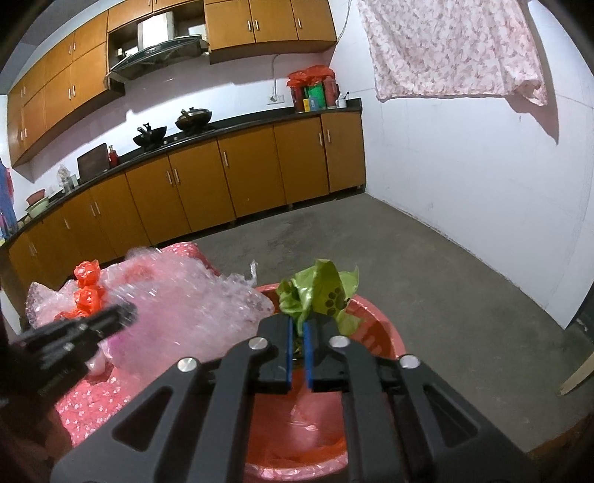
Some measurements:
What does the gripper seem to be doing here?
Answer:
It seems to be moving a crumpled green bag into or out of a reddish tub.
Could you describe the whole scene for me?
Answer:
This is a kitchen with brown cabinets above and below a dark counter, two dark pans on the counter, and a floral curtain hanging on the white wall to the right. In the foreground, a black gripper holds a crumpled green item over a reddish tub. Clear plastic bags with orange-red parts sit to the left, on a red patterned surface.
Quick one: depth of the spot at pixel [469, 109]? Report lengths in cm. A rough figure will do. Format: JSON
Answer:
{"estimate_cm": 71}
Between the basin at pixel [378, 327] and the green bag at pixel [319, 290], which is at greater depth? Format: JSON
Answer:
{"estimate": "basin"}
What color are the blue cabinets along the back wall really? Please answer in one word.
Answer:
Brown
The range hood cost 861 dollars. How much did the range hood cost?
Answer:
861 dollars
